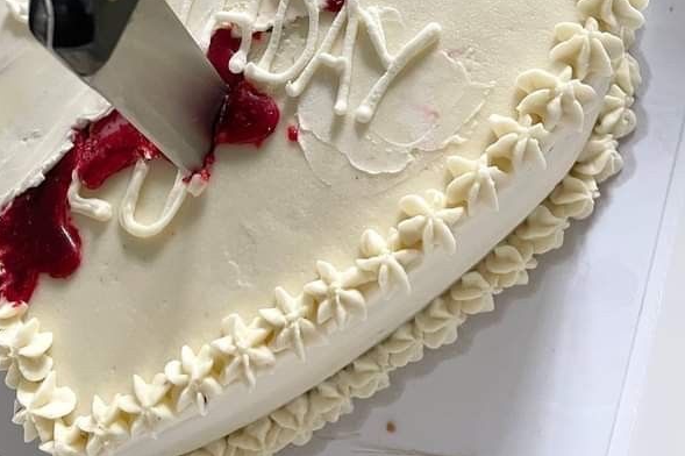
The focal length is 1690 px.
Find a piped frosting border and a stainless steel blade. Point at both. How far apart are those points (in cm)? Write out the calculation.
Piped frosting border: pixel (415, 215), depth ≈ 38.5 cm
Stainless steel blade: pixel (163, 82), depth ≈ 37.2 cm
Offset in the image plane ≈ 6.5 cm
Depth offset = 38.5 - 37.2 = 1.3 cm
Distance = √(offset in the image plane² + depth offset²) = √(6.5² + 1.3²) = 6.6 cm
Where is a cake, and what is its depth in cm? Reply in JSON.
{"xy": [345, 76], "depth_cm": 39.7}
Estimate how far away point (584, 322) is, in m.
0.44
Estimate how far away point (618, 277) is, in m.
0.44
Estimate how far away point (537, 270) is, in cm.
44.5
